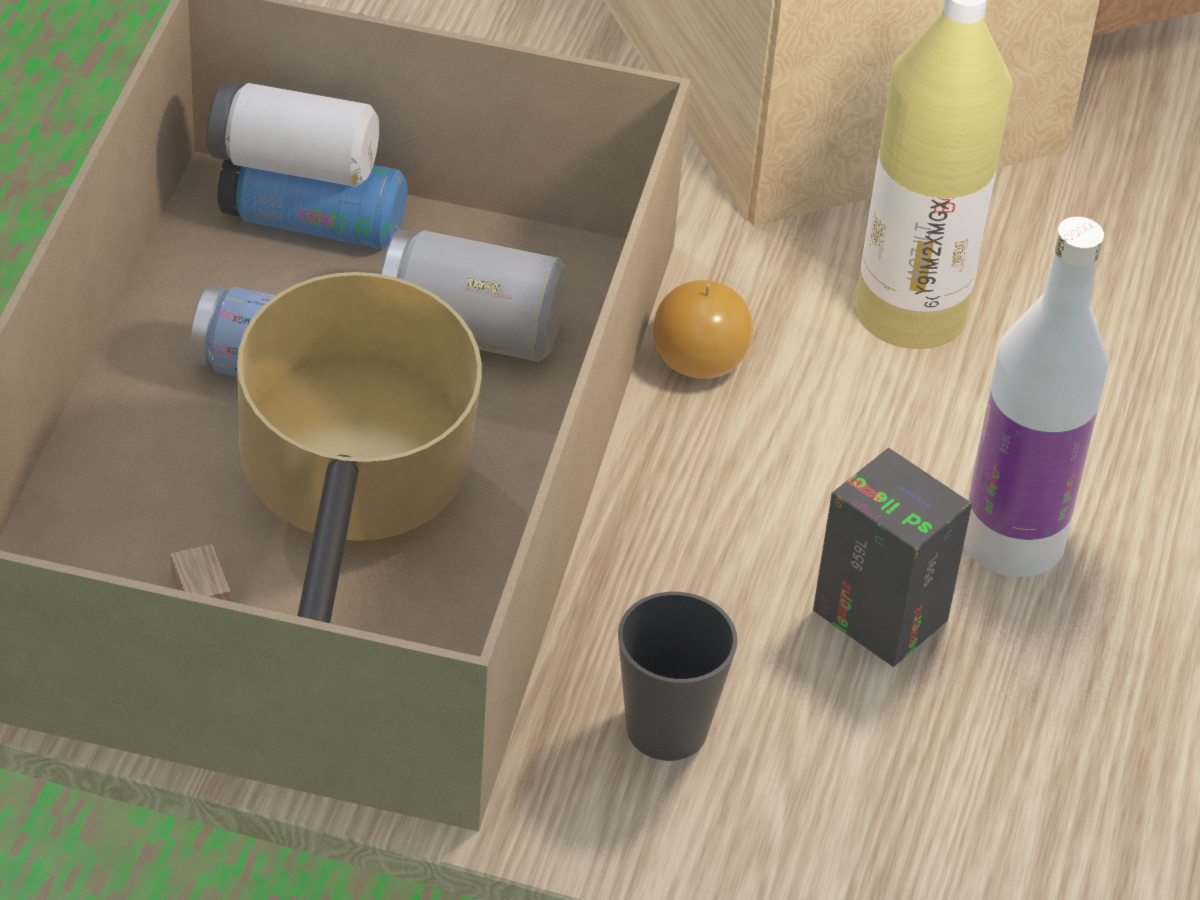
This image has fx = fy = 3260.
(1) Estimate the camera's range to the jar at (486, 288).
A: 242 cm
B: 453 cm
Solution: A
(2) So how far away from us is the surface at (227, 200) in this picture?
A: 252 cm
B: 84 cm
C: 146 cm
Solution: A
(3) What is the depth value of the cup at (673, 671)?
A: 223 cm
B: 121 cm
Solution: A
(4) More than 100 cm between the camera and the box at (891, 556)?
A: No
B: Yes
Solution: B
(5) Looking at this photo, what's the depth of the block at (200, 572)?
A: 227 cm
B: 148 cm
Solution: A
